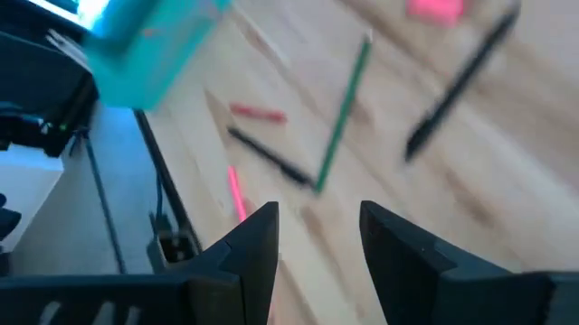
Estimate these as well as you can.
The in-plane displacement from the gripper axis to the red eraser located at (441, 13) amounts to 115 millimeters right and 89 millimeters up.
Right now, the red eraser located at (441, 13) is 237 millimeters from the gripper tips.
